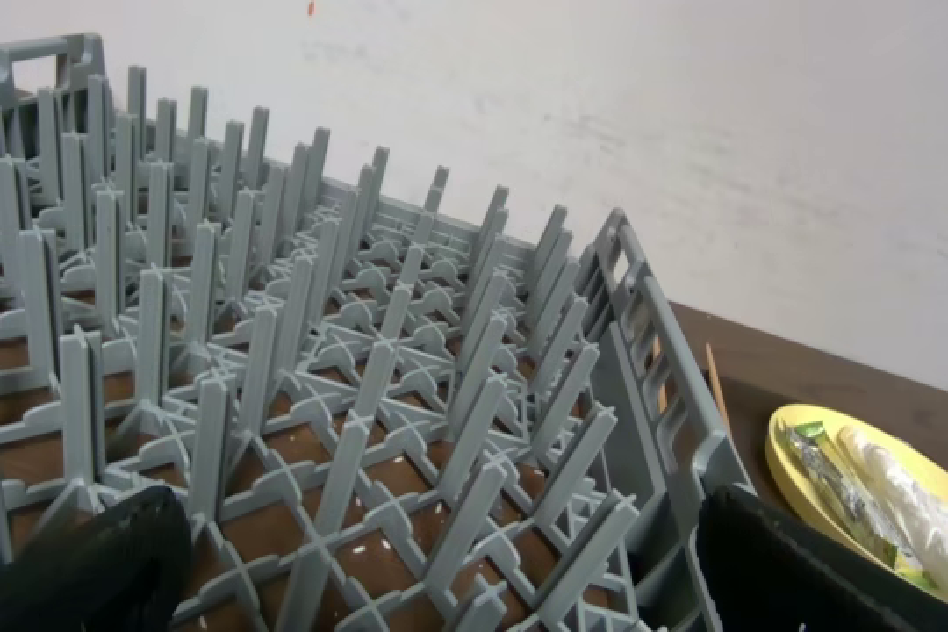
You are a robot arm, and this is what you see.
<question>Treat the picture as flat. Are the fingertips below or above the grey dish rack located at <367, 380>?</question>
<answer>below</answer>
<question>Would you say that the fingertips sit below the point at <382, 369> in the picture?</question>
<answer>yes</answer>
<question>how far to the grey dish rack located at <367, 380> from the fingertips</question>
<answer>16.8 cm</answer>
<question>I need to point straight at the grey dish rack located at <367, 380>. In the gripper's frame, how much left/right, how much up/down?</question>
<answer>3.1 cm left, 6.8 cm down</answer>
